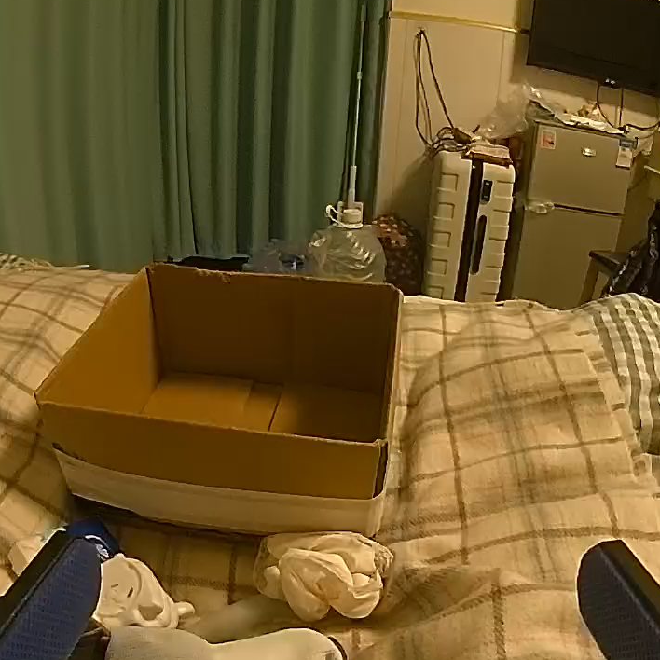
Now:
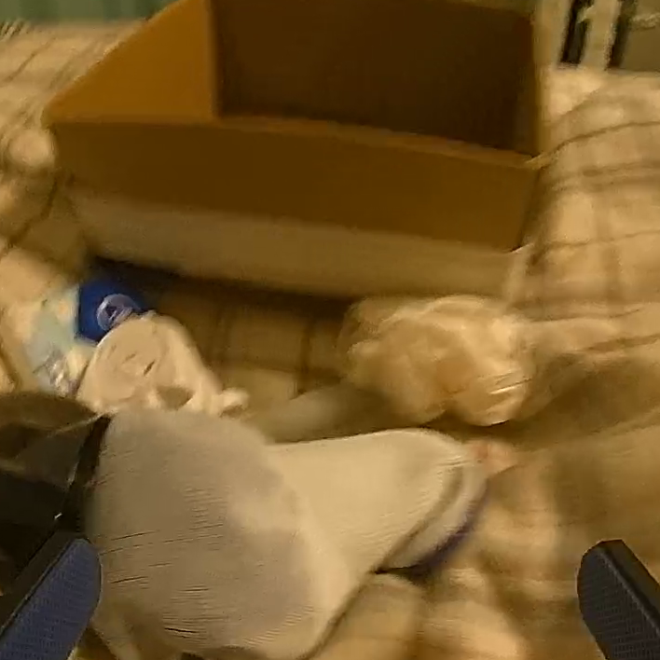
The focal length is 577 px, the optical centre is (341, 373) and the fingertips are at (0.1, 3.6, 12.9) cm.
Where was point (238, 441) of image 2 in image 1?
[193, 646]
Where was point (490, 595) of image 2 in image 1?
out of view
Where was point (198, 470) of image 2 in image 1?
out of view
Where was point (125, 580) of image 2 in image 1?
out of view
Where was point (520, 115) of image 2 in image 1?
[388, 379]
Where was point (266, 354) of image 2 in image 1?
[203, 575]
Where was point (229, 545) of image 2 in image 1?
out of view
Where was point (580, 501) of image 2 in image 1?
out of view
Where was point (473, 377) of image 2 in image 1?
[343, 588]
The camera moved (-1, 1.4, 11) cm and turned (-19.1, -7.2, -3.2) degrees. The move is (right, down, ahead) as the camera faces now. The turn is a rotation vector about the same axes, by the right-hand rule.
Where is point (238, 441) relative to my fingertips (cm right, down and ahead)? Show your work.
Same point in image 1: (193, 646)
Lens distortion: too large to triangulate
Depth ≈ 14.6 cm
Right of the camera = (x − centre x) × depth / focal length = (238 − 341) × 14.6 / 577 = -2.6 cm
Down from the camera = (y − centre y) × depth / focal length = (441 − 373) × 14.6 / 577 = 1.7 cm
Offset = (right, down, depth) − fingertips = (-2.6, 1.7, 14.6) − (0.1, 3.6, 12.9) = (-2.7, -1.9, 1.7) cm
If I closed now, would that point be between the fingertips? no
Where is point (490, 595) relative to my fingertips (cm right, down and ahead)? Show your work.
Same point in image 1: out of view, so can't triangulate
Depth ≈ 14.3 cm
Right of the camera ≈ 4.0 cm
Down from the camera ≈ 6.0 cm
Offset = (right, down, depth) − fingertips = (4.0, 6.0, 14.3) − (0.1, 3.6, 12.9) = (3.9, 2.4, 1.4) cm
If I closed now, would that point be between the fingertips? no
